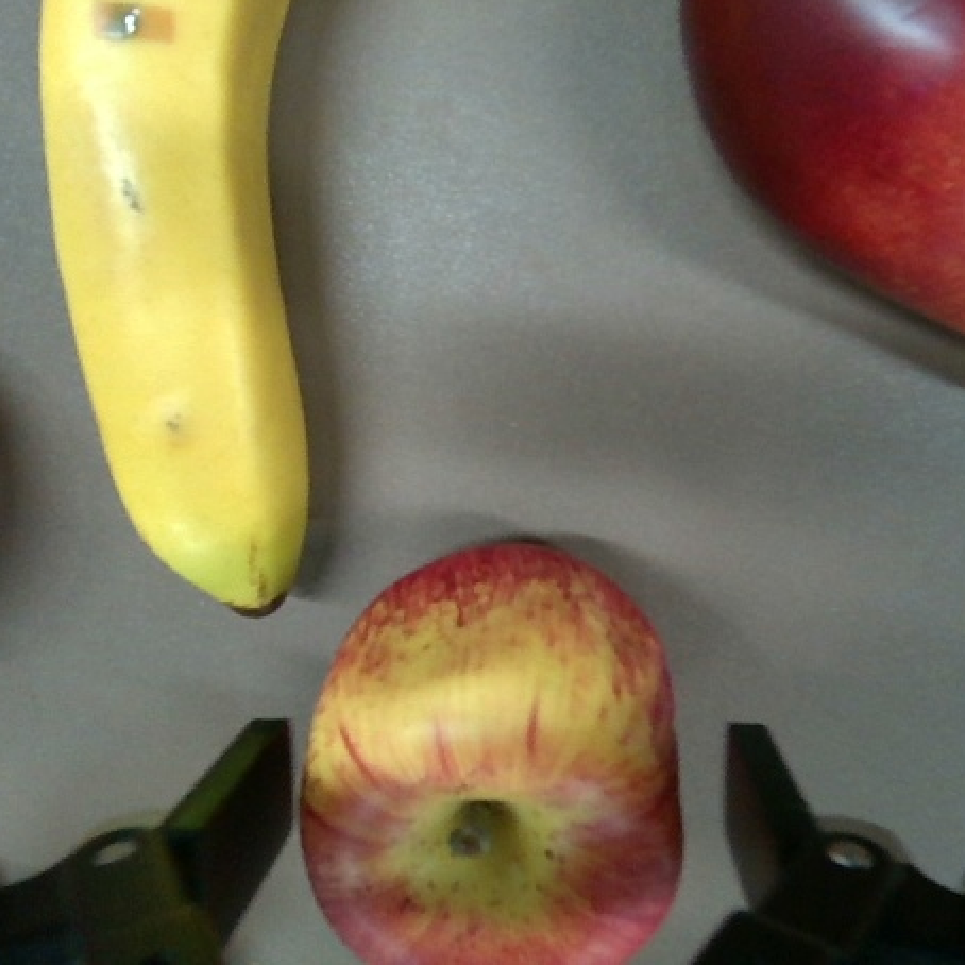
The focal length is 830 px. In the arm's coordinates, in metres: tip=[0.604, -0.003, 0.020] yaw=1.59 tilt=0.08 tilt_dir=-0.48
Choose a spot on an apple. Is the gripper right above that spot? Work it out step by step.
Apple: pixel (489, 755)
Where the gripper would land: (507, 775)
Error right in the picture ≈ 0.002 m
Error up in the picture ≈ 0.026 m
Picture right, in the arm's axes = (cos(yaw), sin(yaw)) = (cos(1.59), sin(1.59)) = (-0.019, 1.000)
Picture up, in the arm's axes = (-sin(yaw), cos(yaw)) = (-1.000, -0.019)
Move = error right · picture right + error up · picture up = 0.002 · (-0.019, 1.000) + 0.026 · (-1.000, -0.019) = (-0.026, 0.002) m
New position = tip + move = (0.604, -0.003) + (-0.026, 0.002) = (0.578, -0.001) m
Length of the move = √((-0.026)² + 0.002²) = 0.026 m
Lined up (within 0.02 m)? 0.026 ≥ 0.02, so no
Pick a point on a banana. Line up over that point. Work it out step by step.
Banana: pixel (171, 266)
Where the gripper would land: (507, 775)
Error right in the picture ≈ -0.052 m
Error up in the picture ≈ 0.099 m
Picture right, in the arm's axes = (cos(yaw), sin(yaw)) = (cos(1.59), sin(1.59)) = (-0.019, 1.000)
Picture up, in the arm's axes = (-sin(yaw), cos(yaw)) = (-1.000, -0.019)
Move = error right · picture right + error up · picture up = -0.052 · (-0.019, 1.000) + 0.099 · (-1.000, -0.019) = (-0.098, -0.054) m
New position = tip + move = (0.604, -0.003) + (-0.098, -0.054) = (0.506, -0.057) m
Length of the move = √((-0.098)² + (-0.054)²) = 0.112 m
Lined up already (within 0.02 m)? 0.112 ≥ 0.02, so no
